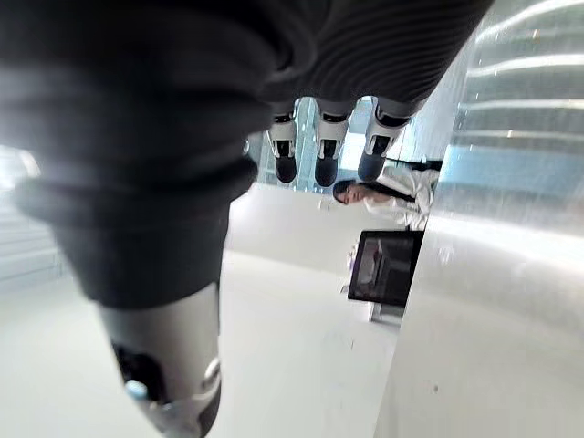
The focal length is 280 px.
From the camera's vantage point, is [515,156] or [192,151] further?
[515,156]

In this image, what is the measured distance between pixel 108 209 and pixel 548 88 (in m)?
0.263

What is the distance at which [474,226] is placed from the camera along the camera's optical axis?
258 mm

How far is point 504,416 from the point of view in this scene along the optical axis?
6.84 inches

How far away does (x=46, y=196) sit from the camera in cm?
4.9

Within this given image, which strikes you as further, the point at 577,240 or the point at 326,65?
the point at 577,240

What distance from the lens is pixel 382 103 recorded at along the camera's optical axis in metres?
0.116

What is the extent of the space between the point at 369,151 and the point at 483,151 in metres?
0.169

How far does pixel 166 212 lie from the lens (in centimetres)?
5.2

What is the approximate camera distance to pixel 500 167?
22.9cm

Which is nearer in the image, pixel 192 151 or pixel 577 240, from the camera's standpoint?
pixel 192 151

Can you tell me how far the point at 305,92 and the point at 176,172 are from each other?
56 mm

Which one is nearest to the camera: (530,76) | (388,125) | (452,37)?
(452,37)

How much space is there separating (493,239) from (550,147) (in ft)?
0.260

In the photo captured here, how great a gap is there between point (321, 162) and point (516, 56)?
0.196 m

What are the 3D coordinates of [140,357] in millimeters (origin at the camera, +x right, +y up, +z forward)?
(-34, -31, 66)

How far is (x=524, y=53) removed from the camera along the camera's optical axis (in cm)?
21.2

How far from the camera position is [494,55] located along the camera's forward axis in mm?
262

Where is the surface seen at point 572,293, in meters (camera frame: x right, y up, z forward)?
(0.154, -0.035, 0.145)

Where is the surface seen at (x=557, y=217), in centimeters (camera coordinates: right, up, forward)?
(16.2, 0.7, 16.1)

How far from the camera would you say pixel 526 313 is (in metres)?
0.175

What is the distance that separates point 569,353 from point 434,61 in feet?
0.547

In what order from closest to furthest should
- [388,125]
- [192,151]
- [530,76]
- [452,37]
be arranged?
[192,151] < [452,37] < [388,125] < [530,76]
